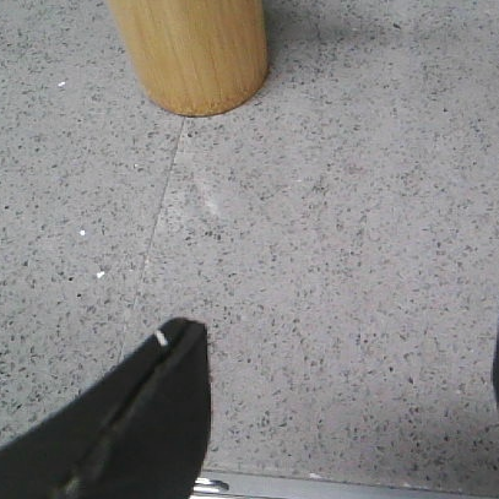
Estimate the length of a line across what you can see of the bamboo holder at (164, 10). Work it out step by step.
True size ≈ 7.2 cm
Endpoints: (114, 16), (259, 0)
Apparent size = √((259 − 114)² + (16 − 0)²) = 146 px
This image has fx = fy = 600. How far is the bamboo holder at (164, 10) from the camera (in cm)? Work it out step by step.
Depth = focal length × true size ÷ apparent size = 600 × 7.2 ÷ 146 = 29.6 cm
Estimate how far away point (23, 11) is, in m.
0.404
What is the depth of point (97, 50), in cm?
38.5
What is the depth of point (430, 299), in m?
0.300
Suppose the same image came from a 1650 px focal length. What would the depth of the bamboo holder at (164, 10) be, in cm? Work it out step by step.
Depth = focal length × true size ÷ apparent size = 1650 × 7.2 ÷ 146 = 81.4 cm
